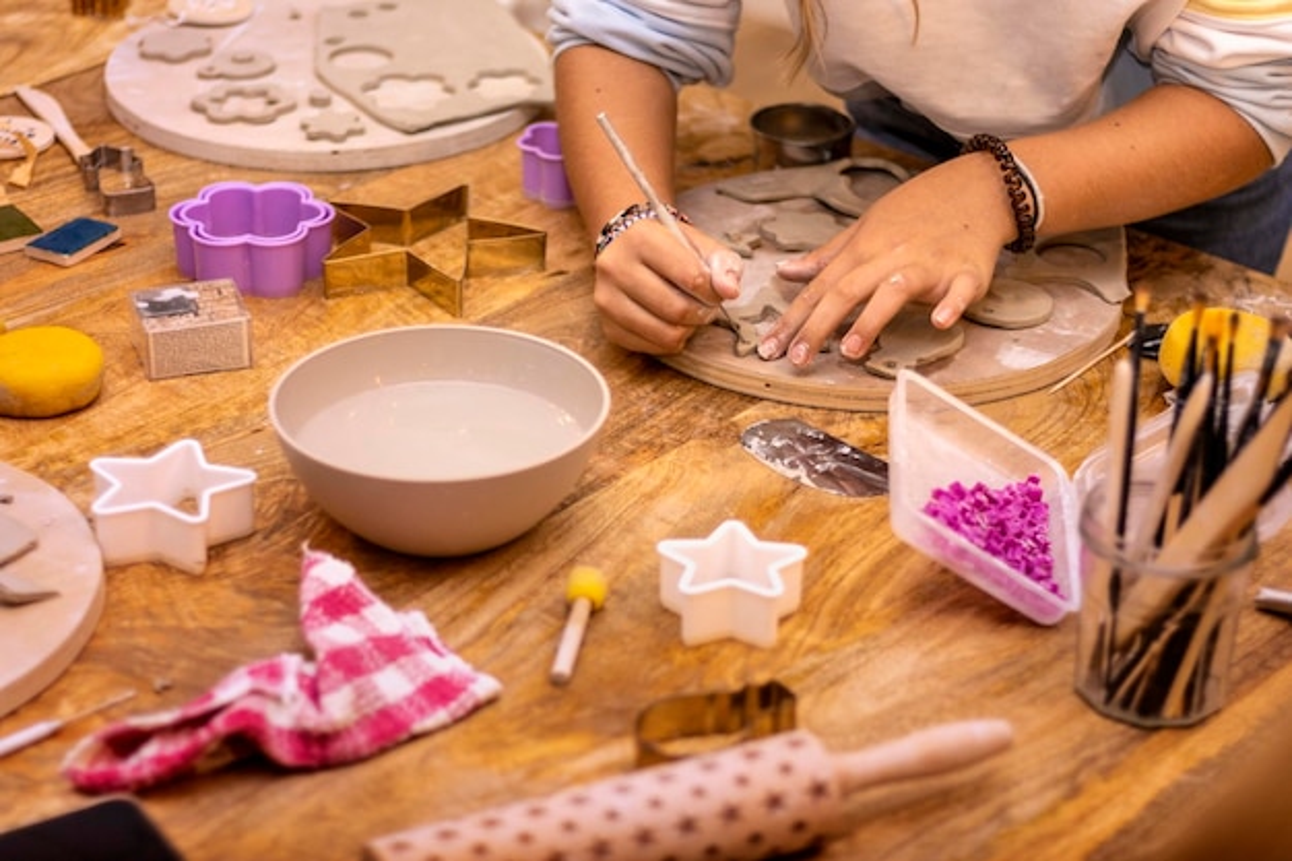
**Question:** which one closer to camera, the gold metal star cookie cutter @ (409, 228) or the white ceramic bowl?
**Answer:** Pretty sure it's the white ceramic bowl.

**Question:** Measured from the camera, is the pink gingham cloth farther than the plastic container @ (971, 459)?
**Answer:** No.

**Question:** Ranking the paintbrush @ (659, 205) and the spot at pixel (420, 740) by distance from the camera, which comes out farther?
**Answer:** It's the paintbrush @ (659, 205).

